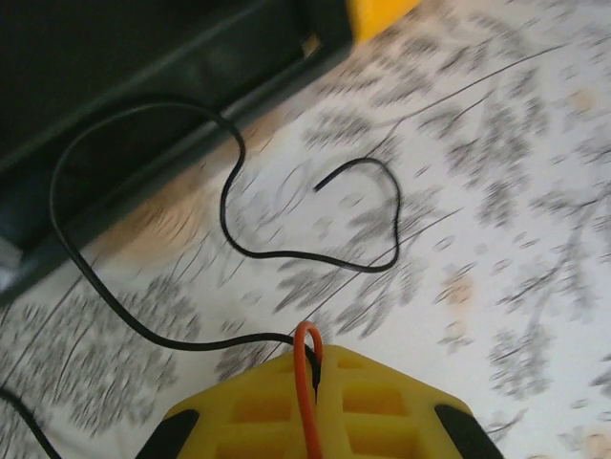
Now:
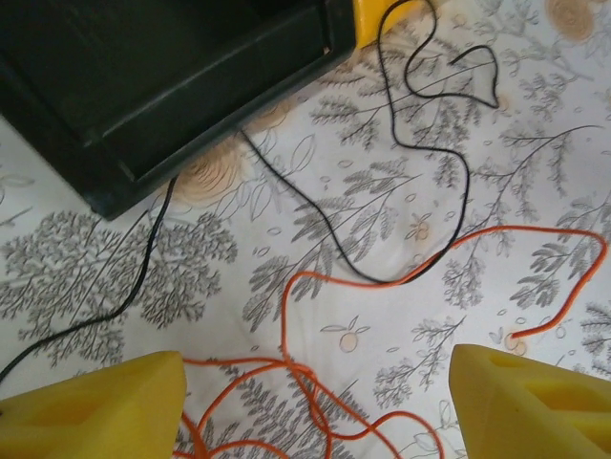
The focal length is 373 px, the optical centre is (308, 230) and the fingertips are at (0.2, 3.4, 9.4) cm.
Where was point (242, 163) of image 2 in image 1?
[211, 206]
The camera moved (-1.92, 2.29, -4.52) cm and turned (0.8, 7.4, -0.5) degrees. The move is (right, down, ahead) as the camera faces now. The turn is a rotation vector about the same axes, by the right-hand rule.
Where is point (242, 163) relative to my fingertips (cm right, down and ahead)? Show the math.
Same point in image 1: (211, 206)
Lens distortion: small
With the camera's turn undone = (211, 206) rotated by (-0.8, -7.4, 0.5) degrees = (158, 209)
Disparity in x = 158 - 242 = -84 px
Pixels from centre = 158 - 308 = -150 px
Depth = (focal length × move right - pixels from centre × move ahead) / disparity = (373 × (-1.92) - (-150) × (-4.52)) / (-84) = (-716.16 - 678) / (-84) = -1394.16 / (-84) = 16.6 cm
Right of the camera = (x - centre x) × depth / focal length = (242 - 308) × 16.6 / 373 = -2.9 cm
Down from the camera = (y - centre y) × depth / focal length = (163 - 230) × 16.6 / 373 = -3.0 cm
From the fingertips = (right, down, depth) - fingertips = (-2.9, -3.0, 16.6) - (0.2, 3.4, 9.4) = (-3.1, -6.4, 7.2) cm
If I closed now, would that point be between the fingertips? no
